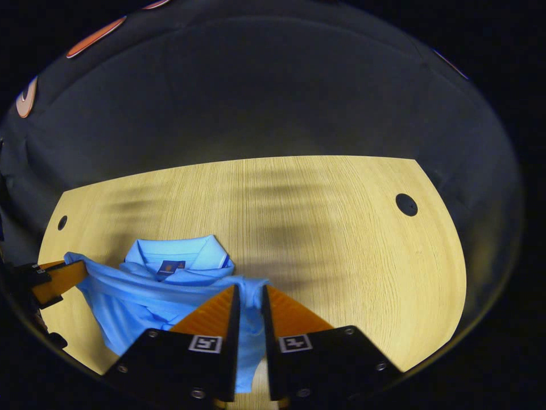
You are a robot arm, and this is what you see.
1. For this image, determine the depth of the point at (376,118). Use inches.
11.0 in
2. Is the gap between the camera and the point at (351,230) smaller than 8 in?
no
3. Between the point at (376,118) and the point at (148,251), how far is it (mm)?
497 mm
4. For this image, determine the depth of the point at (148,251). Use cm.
23.0 cm
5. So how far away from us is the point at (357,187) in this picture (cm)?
31.7 cm
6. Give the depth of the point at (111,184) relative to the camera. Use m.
0.331 m
